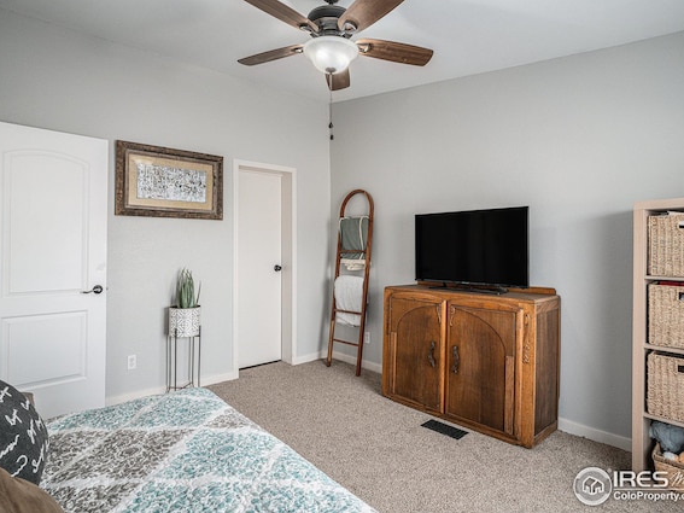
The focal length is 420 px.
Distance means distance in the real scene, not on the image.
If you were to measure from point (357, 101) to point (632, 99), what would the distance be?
2.39 metres

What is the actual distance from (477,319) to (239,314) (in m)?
2.31

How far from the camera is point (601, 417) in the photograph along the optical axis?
9.06 feet

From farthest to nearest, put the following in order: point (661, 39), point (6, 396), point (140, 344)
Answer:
point (140, 344) > point (661, 39) > point (6, 396)

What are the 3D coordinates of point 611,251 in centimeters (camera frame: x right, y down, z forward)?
(172, -3, 271)

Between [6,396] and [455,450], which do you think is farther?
[455,450]

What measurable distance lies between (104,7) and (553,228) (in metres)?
3.26

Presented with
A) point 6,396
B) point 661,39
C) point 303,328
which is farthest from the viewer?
point 303,328

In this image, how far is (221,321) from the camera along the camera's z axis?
3717mm

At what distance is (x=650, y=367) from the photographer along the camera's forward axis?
2.23 m

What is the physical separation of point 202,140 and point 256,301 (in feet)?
5.34

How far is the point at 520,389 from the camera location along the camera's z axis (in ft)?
8.56

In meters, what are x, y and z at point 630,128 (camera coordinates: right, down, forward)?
(1.80, -0.80, 2.65)

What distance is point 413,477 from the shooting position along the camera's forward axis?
89.5 inches

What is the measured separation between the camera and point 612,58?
2.72 m

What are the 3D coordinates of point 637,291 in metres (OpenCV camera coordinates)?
(1.59, 0.19, 2.28)

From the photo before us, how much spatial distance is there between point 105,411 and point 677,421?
106 inches

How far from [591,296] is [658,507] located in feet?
3.99

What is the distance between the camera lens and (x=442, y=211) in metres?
3.61

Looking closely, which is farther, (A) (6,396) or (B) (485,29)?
(B) (485,29)

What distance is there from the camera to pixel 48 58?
281cm

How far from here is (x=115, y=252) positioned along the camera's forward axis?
3110 millimetres

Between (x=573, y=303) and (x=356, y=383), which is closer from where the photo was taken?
(x=573, y=303)
